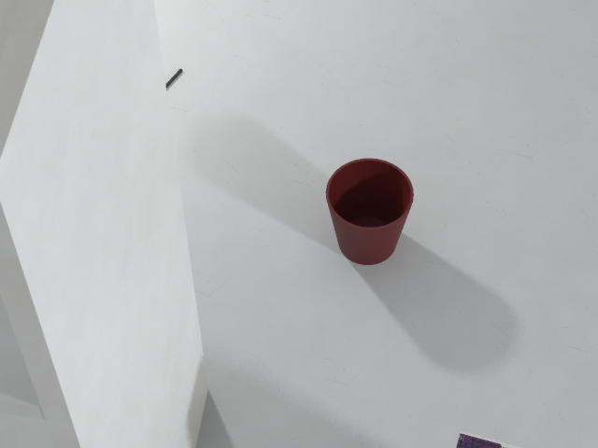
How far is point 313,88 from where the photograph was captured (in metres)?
1.660

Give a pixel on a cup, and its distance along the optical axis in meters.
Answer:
(369, 206), 1.540 meters

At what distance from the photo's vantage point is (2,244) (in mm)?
714

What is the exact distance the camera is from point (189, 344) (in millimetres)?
1288

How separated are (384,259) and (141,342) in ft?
1.653

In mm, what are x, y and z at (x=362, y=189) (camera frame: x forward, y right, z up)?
(1519, 68, 38)

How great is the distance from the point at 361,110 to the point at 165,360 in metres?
0.555

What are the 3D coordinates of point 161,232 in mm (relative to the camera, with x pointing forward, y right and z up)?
(1091, -107, -7)

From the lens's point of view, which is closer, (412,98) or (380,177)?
(380,177)

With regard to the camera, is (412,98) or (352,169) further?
(412,98)

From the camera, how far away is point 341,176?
149.0cm

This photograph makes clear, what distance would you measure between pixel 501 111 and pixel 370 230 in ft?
0.950

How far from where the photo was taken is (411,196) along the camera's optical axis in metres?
1.462

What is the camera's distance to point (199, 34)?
171.0 centimetres

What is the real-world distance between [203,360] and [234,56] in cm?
45.4

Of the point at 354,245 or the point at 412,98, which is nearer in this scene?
the point at 354,245

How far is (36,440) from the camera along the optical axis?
1.124 m

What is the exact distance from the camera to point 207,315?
148.8 centimetres
